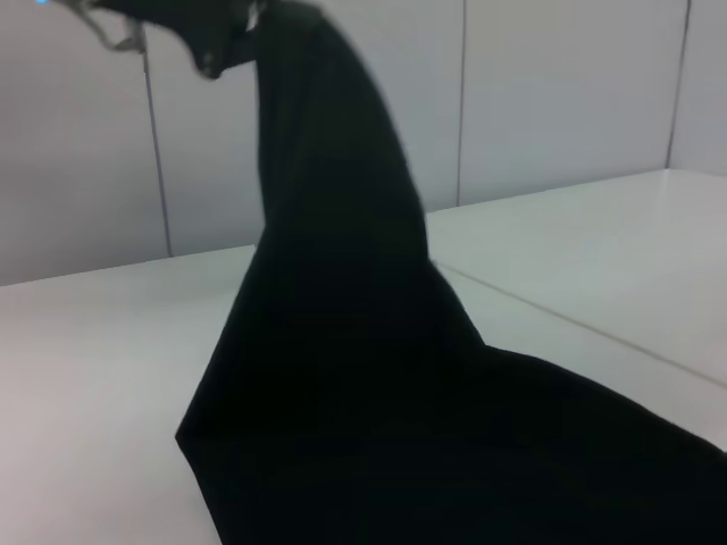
1. Which one's further back, the spot at (225,434) or the spot at (693,169)?
spot at (693,169)
2. camera distance: the spot at (387,394) less than the spot at (635,321)? Answer yes or no.
Yes.
3. what is distance of the spot at (141,514) to the camera
Use cm.
34.0
4. The spot at (387,394) from the spot at (581,27), distance, in cm?
73.5
